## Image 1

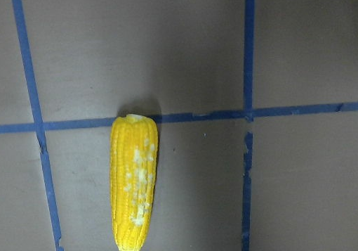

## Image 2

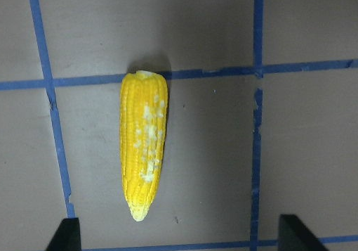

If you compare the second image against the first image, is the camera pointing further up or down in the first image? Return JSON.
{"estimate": "up"}
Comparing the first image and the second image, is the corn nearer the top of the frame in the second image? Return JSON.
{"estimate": "yes"}
